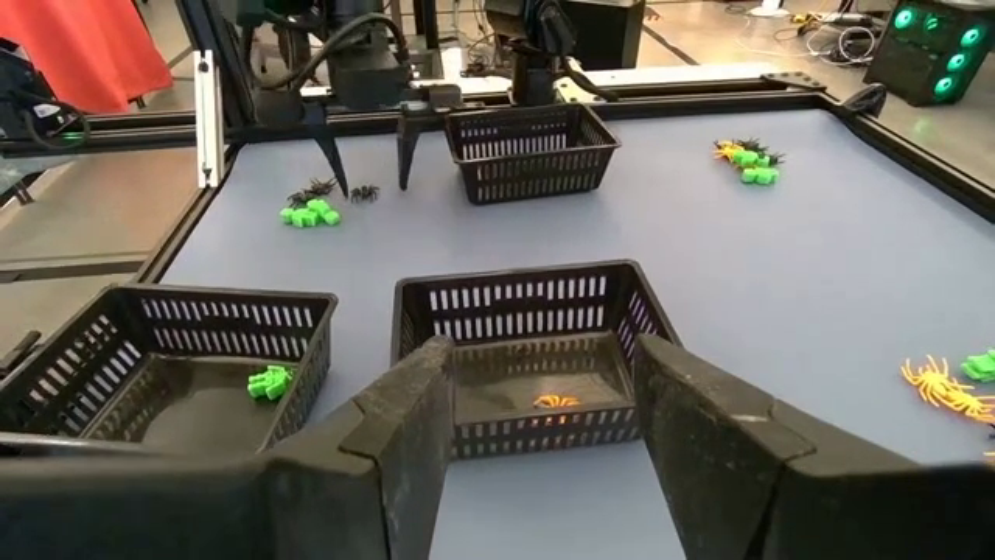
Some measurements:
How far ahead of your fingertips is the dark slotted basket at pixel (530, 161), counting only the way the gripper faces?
0.367 meters
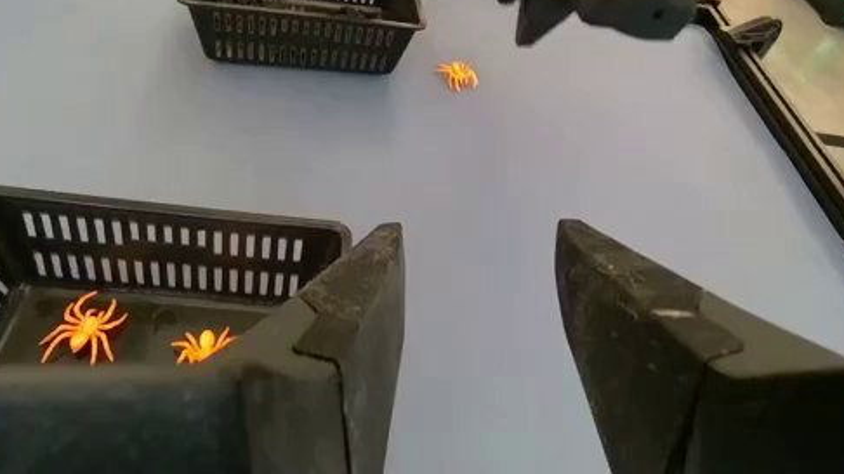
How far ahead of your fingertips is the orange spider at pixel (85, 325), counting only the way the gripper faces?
0.102 meters
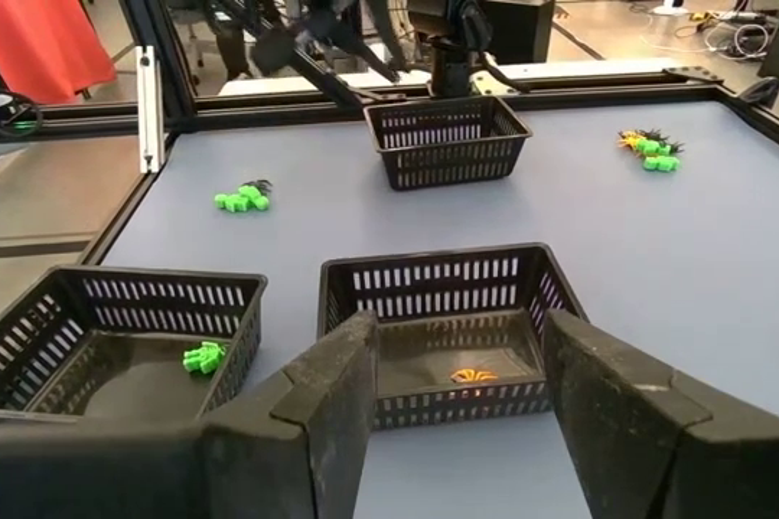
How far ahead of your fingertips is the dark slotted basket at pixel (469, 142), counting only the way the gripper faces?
0.364 meters
